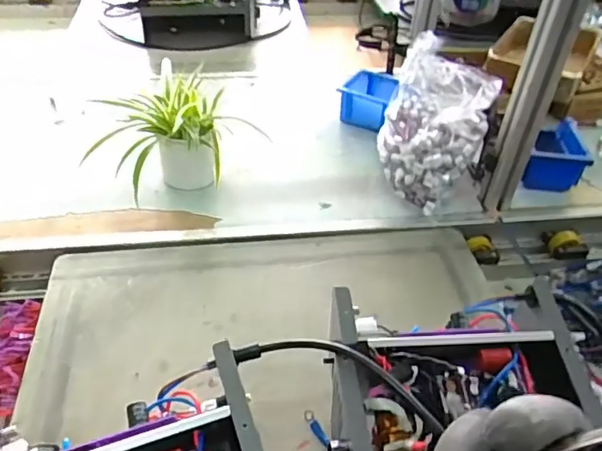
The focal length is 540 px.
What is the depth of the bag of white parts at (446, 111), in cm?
83.7
